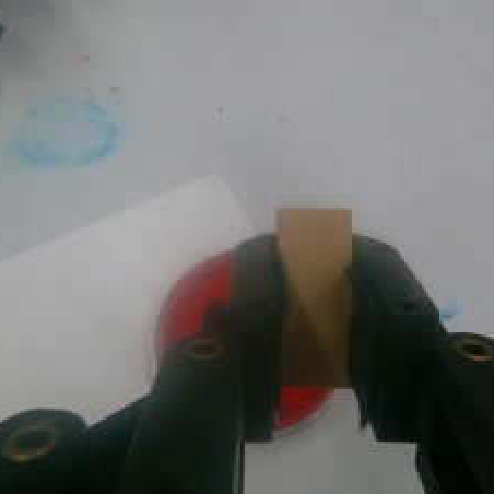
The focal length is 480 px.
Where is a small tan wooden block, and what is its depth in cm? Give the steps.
Position in the image: (313, 245)
Edges: (314, 208), (314, 385)
Span in pixels = 385 − 208 = 177 px
Physical span ≈ 3.6 cm
Depth = focal length × physical span / span in pixels = 480 × 3.6 / 177 = 9.8 cm
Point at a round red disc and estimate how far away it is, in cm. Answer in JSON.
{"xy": [186, 311], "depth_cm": 19.4}
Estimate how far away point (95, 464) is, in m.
0.06
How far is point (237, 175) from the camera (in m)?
0.24
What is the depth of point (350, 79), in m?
0.28
